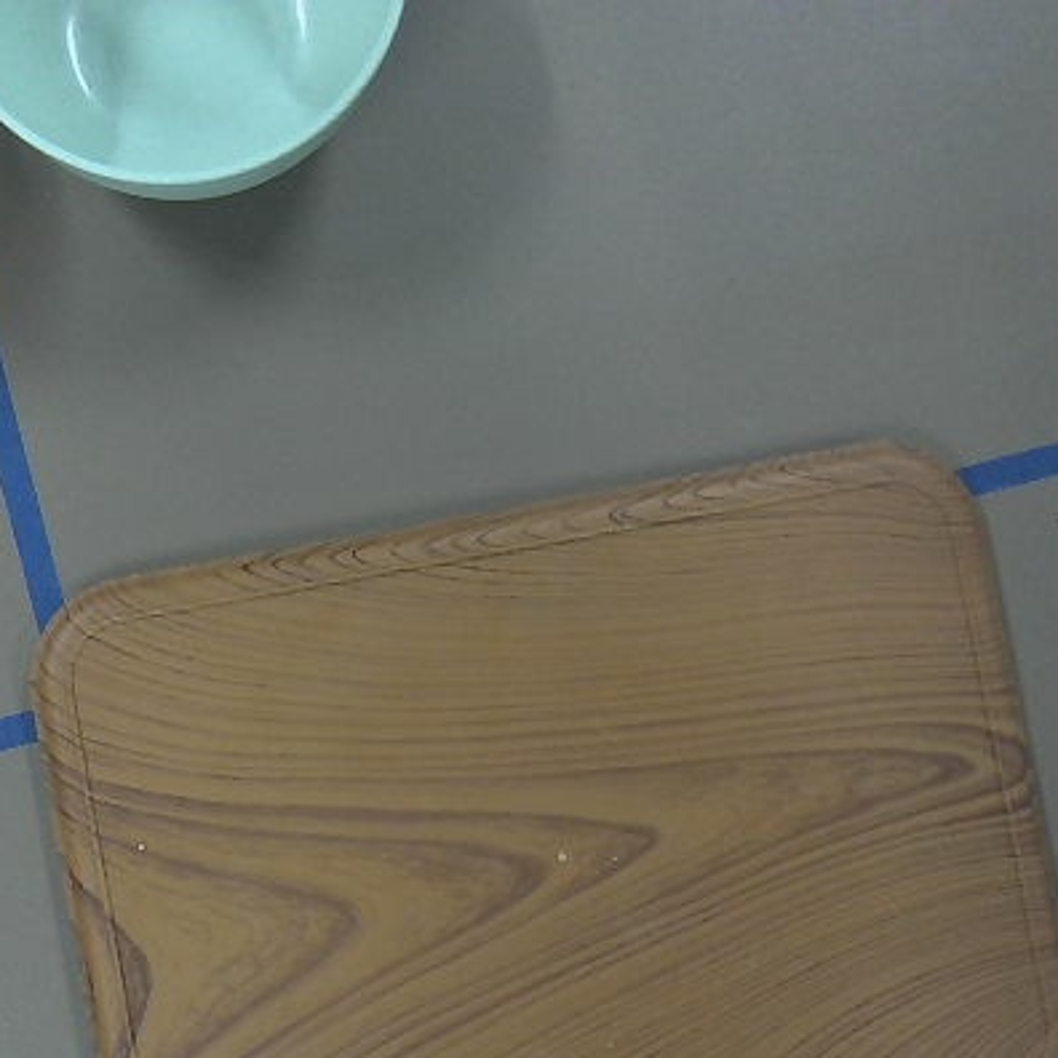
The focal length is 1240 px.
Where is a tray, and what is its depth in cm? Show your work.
Pixel: (559, 856)
Endpoints: (83, 946), (1029, 771)
Size in the image = sqrt((1029 - 83)^2 + (946 - 771)^2) = 962 px
Actual size ≈ 30.4 cm
Distance = focal length * actual size / size in the image = 1240 * 30.4 / 962 = 39.2 cm
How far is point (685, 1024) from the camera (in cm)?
38.8
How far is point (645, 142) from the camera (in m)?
0.403
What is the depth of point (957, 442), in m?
0.401
